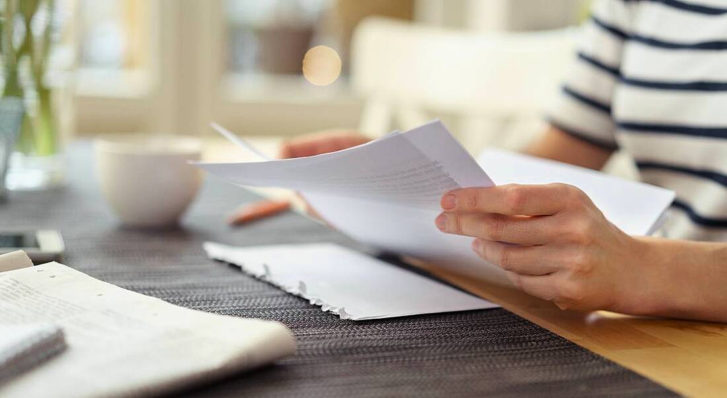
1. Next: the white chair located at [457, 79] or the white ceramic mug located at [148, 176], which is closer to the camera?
the white ceramic mug
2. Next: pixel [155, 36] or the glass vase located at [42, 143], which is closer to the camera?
the glass vase located at [42, 143]
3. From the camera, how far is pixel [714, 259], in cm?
100.2 centimetres
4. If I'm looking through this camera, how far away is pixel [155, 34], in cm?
297.4 centimetres
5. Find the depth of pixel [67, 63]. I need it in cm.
141.0 centimetres
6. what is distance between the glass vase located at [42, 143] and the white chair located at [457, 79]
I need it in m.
1.237 metres
